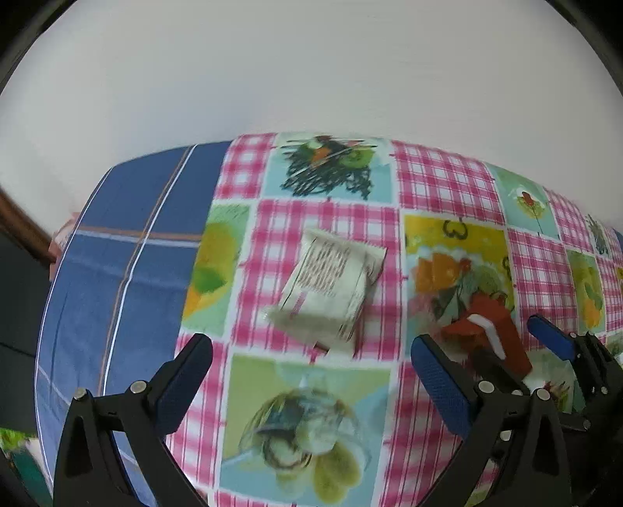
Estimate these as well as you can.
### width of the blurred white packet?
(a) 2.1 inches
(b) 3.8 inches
a

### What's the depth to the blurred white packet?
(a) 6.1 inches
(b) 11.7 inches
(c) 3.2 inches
a

